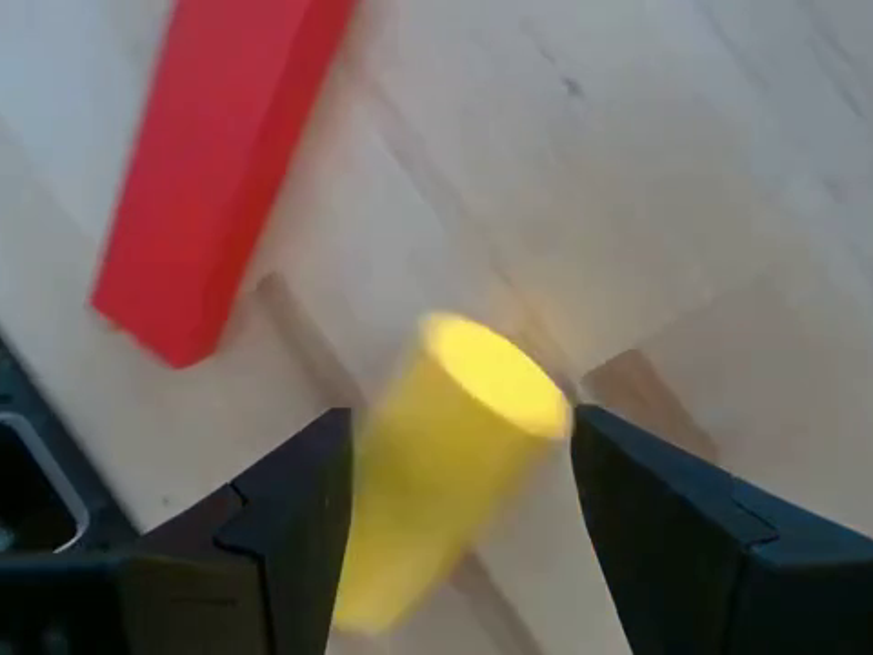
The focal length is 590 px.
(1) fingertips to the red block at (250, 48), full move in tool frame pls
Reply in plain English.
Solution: The end effector reaches the red block with its fingertips after moving 1.6 in left, 2.6 in up and 0.9 in forward.
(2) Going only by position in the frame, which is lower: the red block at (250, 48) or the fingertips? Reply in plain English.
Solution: The fingertips are lower in the frame.
